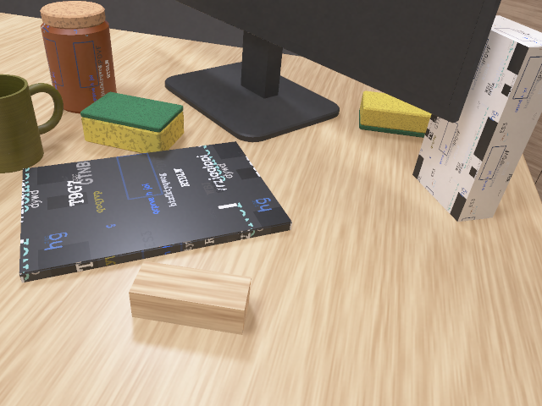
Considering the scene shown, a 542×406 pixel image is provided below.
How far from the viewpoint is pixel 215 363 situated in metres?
0.310

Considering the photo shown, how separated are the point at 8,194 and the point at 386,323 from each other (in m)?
0.365

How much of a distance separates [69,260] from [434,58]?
1.164 feet

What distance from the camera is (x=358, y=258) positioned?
409mm

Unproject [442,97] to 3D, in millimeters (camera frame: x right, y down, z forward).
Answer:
(153, -94, 428)

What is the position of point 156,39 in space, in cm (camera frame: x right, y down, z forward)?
(-21.3, -30.4, 85.1)

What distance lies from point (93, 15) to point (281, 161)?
0.277 metres

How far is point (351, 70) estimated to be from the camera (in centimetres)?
49.7

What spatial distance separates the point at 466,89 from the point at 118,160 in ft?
1.122

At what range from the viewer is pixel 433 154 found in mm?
490

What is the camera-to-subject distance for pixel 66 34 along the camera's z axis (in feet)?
1.714

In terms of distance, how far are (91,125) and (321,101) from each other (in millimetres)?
310

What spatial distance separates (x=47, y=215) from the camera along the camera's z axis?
0.403 m

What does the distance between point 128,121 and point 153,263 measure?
217 millimetres

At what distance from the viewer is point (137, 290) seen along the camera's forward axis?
1.051 feet

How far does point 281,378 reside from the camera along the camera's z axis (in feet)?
1.004

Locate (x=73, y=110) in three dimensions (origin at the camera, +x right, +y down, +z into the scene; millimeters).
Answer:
(-252, -118, 577)

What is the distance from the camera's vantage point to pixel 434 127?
1.588 ft

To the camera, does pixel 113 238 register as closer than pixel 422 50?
Yes
